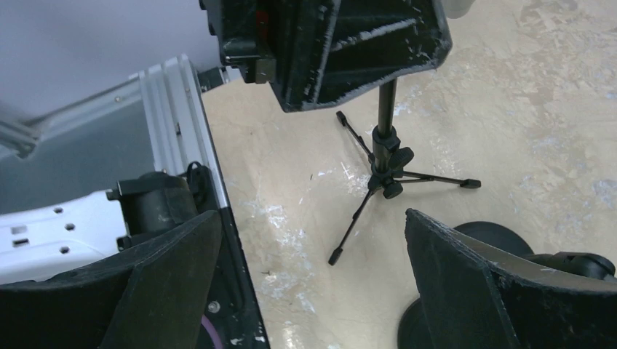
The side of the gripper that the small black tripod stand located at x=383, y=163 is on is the right.
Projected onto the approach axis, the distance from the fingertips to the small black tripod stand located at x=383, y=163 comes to 0.12m.
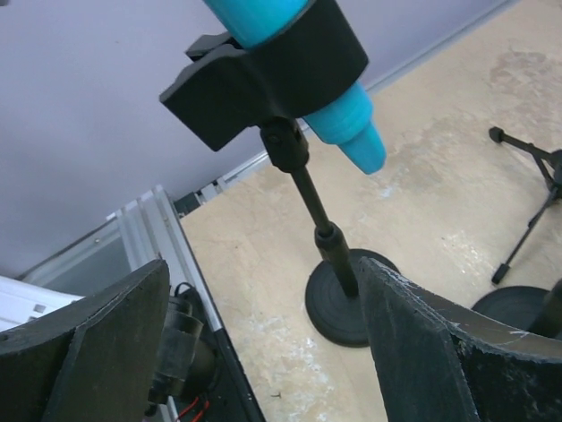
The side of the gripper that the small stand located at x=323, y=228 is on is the right.
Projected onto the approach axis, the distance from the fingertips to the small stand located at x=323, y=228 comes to 0.12m.
